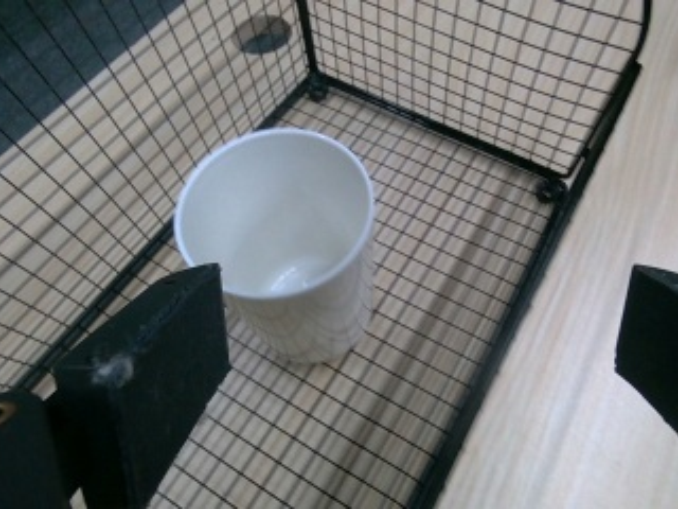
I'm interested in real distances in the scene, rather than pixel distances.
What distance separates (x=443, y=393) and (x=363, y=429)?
45mm

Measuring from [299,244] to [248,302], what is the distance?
108mm

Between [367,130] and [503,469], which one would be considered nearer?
[503,469]

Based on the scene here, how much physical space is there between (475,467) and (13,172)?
34.5 centimetres

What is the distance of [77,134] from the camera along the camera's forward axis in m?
0.34

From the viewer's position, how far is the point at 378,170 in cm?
30.7

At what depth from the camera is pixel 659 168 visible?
291 millimetres

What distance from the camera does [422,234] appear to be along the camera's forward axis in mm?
280

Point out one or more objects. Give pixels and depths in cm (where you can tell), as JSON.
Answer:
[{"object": "cup", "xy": [282, 238], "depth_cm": 25.0}, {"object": "basket", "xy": [571, 160]}]

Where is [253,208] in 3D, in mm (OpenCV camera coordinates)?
(-39, -21, 216)

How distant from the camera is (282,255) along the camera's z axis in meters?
0.26

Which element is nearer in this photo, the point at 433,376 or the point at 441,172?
the point at 433,376

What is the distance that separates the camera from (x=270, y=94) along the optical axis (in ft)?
1.14

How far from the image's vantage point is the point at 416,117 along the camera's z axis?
0.32m

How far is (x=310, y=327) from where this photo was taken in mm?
182

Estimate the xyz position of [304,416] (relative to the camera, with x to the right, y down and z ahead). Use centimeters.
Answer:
(-1.7, 8.2, 23.5)

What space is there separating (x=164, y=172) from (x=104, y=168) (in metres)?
0.04

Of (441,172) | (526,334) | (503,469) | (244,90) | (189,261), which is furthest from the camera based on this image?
(244,90)
